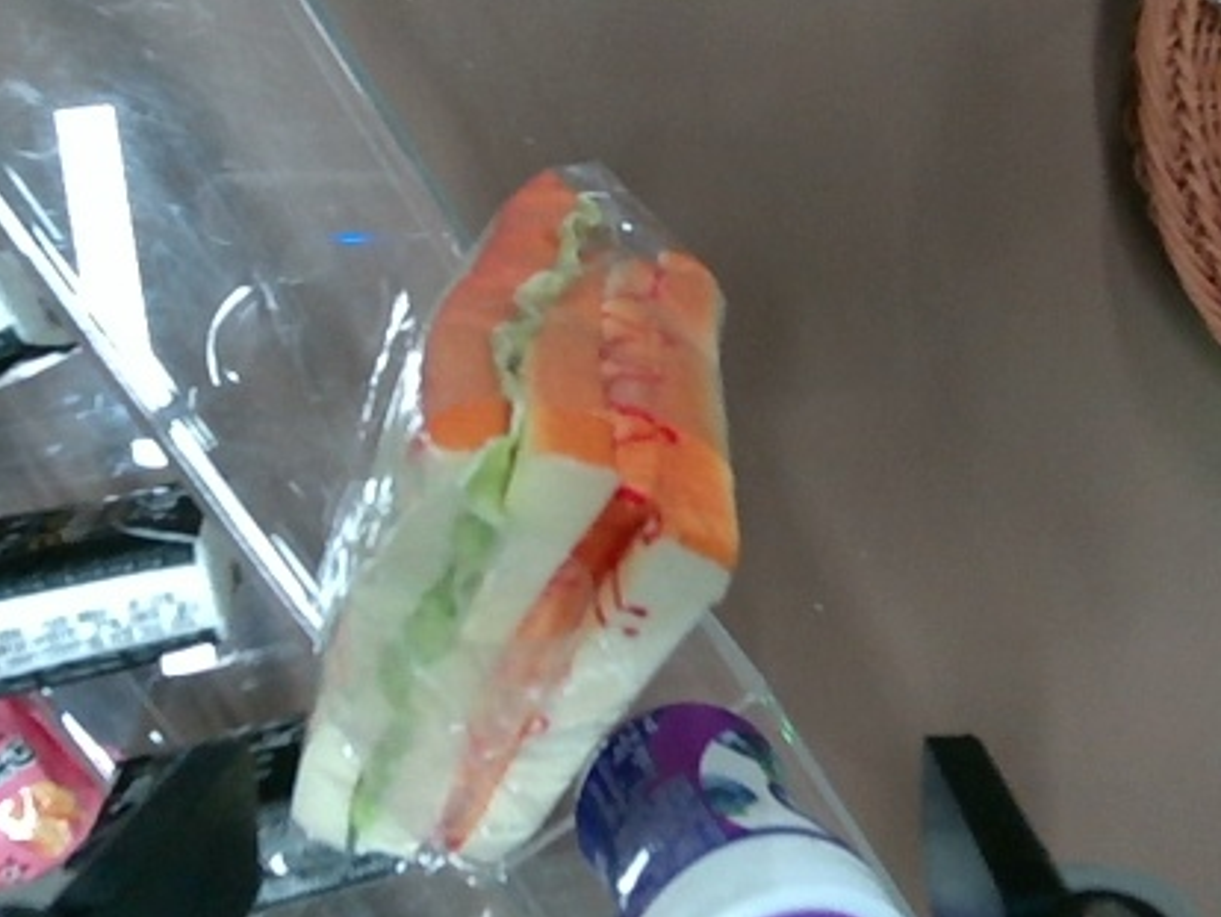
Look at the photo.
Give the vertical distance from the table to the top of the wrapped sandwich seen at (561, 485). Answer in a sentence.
It reaches 26.1 cm.
